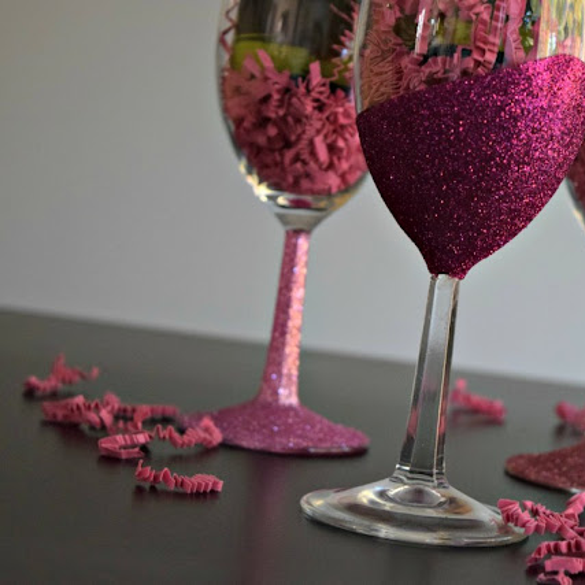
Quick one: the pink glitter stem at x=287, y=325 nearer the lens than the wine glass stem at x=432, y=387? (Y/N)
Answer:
N
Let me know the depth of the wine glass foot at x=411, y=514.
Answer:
about 0.527m
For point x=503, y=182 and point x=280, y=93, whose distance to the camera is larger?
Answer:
point x=280, y=93
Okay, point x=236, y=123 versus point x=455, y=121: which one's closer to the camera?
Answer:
point x=455, y=121
